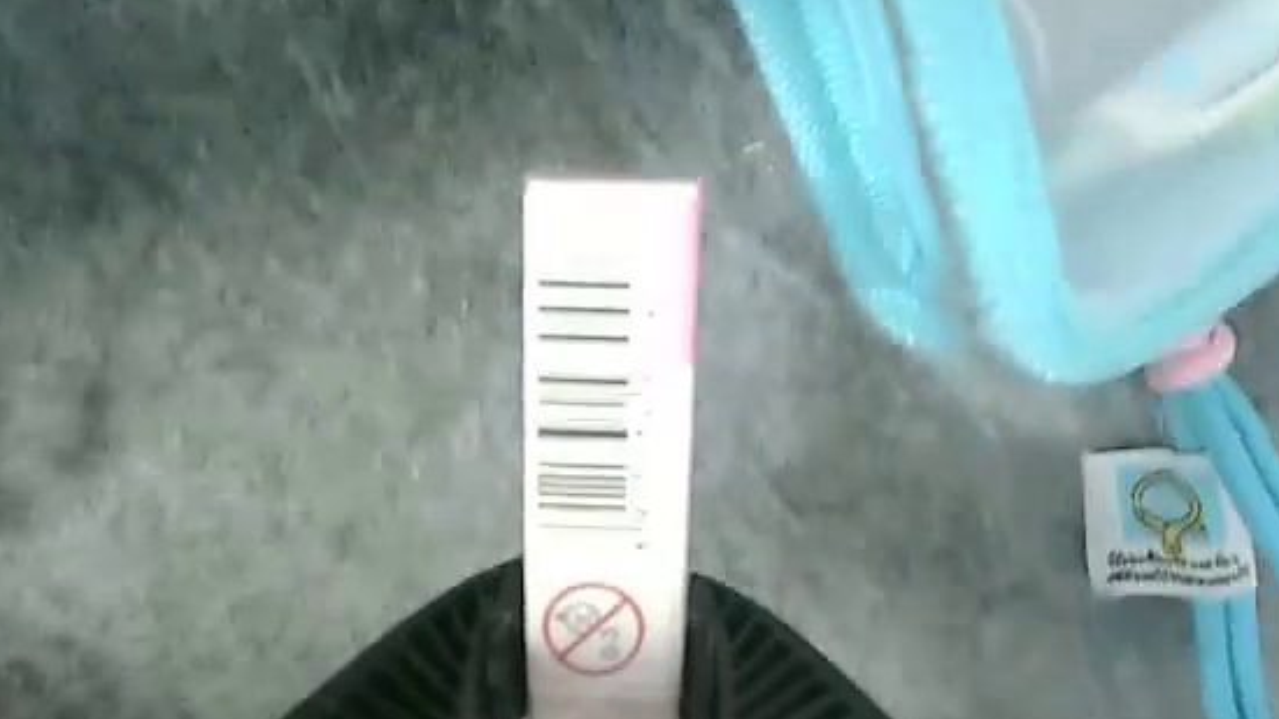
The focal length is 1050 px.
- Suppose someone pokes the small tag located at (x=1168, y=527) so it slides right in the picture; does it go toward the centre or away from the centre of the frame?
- away from the centre
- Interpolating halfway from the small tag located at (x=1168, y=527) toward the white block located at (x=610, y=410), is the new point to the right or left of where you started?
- left
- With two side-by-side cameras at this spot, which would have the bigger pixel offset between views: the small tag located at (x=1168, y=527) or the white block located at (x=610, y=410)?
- the white block
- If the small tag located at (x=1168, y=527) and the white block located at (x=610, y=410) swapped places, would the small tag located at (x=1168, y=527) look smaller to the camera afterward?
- no
